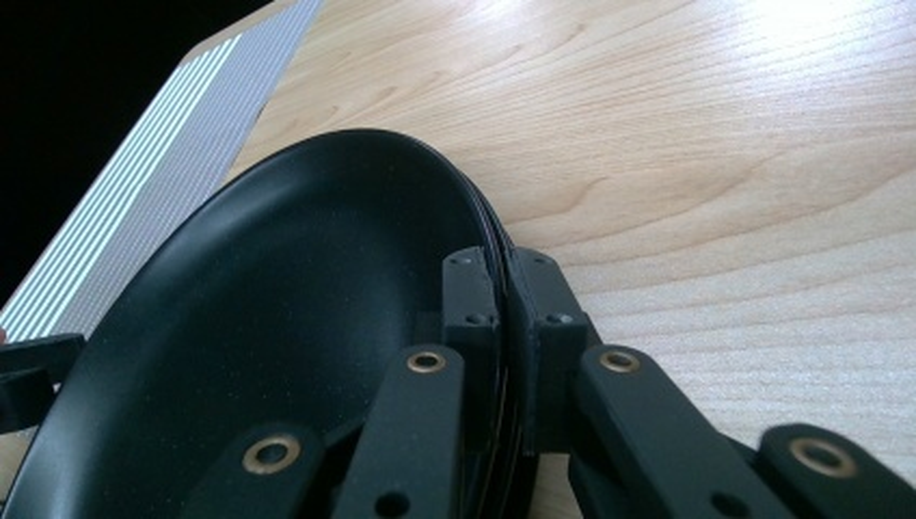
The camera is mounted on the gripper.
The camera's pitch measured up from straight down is 44°.
